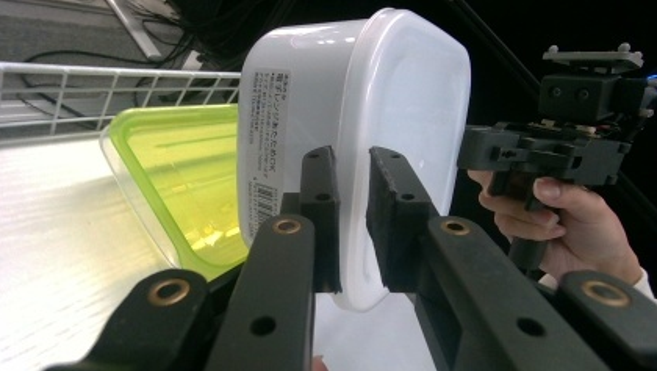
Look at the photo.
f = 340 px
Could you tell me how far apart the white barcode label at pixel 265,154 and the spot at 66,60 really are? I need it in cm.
Approx. 154.6 centimeters.
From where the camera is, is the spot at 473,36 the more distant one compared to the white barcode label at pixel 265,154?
Yep.
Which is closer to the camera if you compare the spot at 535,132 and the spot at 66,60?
The spot at 535,132.
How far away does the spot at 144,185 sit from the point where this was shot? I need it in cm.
Approx. 16.9 centimeters.
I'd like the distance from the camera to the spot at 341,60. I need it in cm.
Approx. 13.0 centimeters.
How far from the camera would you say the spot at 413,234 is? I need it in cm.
Approx. 8.3 centimeters.
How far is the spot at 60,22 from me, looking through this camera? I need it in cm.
Approx. 137.1 centimeters.
